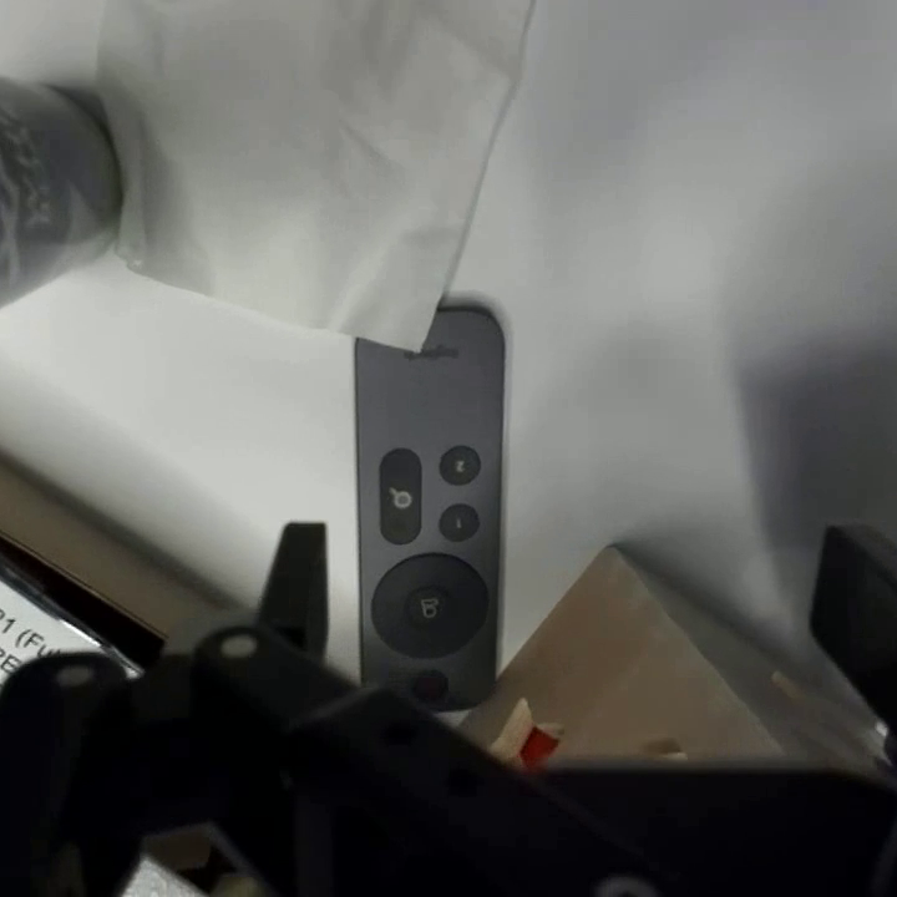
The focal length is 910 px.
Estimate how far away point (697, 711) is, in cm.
22.5
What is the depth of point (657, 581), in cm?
30.4
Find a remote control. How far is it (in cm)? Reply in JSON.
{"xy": [427, 498], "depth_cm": 29.1}
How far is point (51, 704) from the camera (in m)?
0.102
